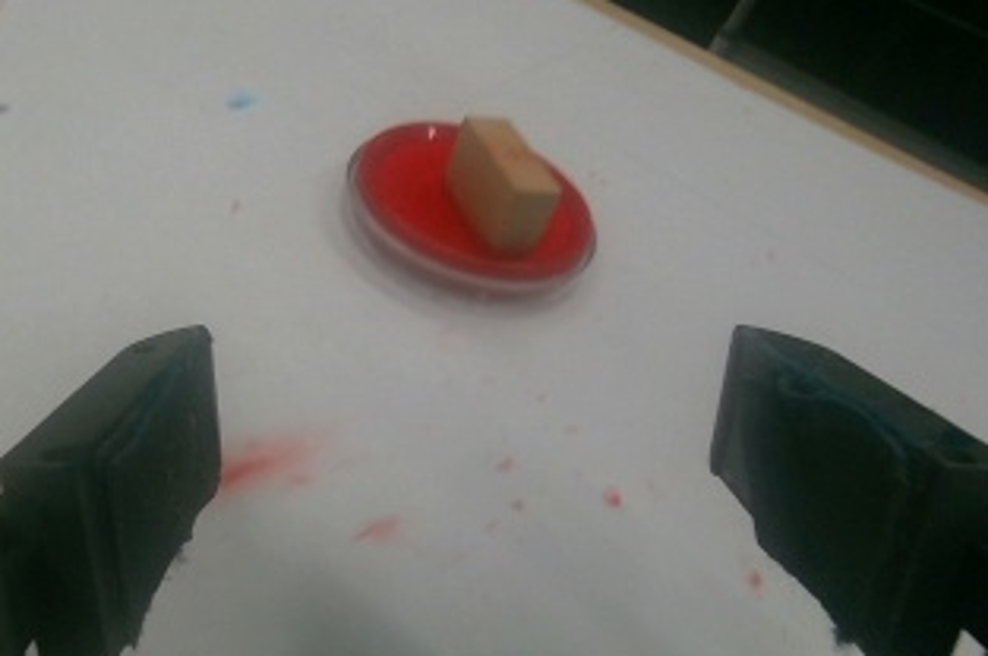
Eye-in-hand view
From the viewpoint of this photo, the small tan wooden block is 18 cm away.
